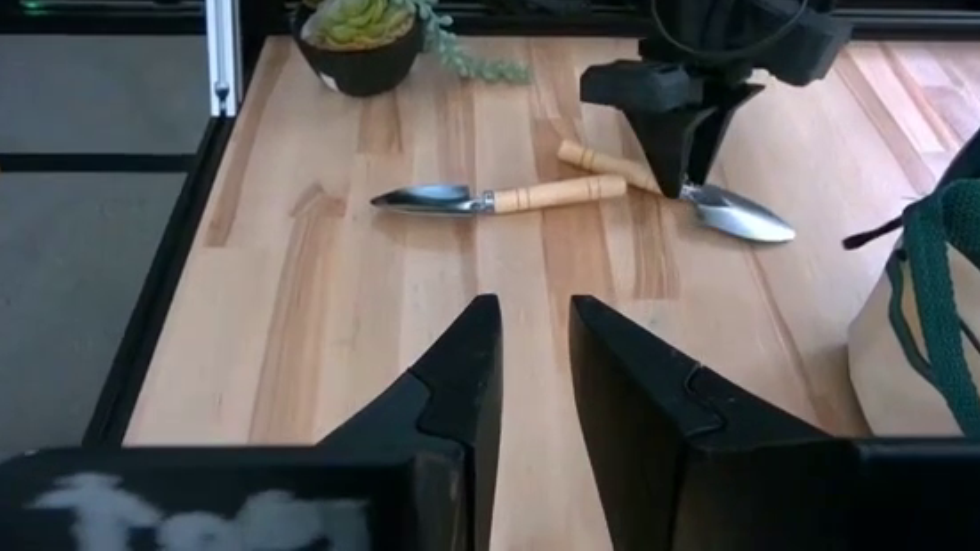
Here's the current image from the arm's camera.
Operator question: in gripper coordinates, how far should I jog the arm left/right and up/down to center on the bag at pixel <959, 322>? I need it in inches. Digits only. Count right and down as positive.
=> 6.9, 2.4
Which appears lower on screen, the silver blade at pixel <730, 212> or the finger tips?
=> the finger tips
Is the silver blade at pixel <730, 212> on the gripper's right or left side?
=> right
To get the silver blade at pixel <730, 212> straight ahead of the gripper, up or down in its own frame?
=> down
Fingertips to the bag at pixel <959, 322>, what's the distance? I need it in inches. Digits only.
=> 8.4
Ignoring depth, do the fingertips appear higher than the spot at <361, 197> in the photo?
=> no
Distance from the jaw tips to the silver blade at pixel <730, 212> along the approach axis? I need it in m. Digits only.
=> 0.283
